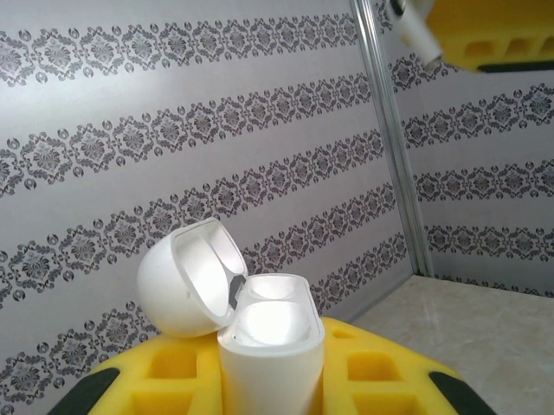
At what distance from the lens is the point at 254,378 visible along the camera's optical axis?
6.2 centimetres

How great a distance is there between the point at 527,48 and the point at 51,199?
1.728 ft

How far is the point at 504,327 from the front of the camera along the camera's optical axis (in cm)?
56.9

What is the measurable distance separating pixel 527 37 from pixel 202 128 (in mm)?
523

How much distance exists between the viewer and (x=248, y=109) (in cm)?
63.6

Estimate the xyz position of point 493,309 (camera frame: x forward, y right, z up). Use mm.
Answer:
(626, 414, -184)

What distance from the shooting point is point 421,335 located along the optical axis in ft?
2.006

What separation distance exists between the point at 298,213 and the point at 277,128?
175mm

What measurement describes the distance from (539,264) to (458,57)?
0.734 m

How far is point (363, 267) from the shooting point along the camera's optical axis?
2.604 ft

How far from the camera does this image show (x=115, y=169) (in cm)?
51.0

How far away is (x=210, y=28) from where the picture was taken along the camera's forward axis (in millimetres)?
597

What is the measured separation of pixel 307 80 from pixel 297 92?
39 millimetres

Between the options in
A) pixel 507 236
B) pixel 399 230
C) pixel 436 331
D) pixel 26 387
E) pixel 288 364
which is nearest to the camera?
pixel 288 364

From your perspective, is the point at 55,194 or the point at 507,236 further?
the point at 507,236

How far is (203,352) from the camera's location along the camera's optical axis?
0.071 meters

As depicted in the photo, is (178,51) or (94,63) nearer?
(94,63)

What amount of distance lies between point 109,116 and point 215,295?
0.511 m

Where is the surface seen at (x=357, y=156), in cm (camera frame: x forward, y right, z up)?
(78.6, 19.8, 12.3)

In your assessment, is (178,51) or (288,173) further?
(288,173)

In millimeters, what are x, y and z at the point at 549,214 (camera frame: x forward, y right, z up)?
(628, 518, -8)

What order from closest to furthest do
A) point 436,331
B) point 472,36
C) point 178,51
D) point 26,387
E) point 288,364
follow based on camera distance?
point 288,364
point 472,36
point 26,387
point 178,51
point 436,331

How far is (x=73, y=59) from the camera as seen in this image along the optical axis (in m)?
0.482
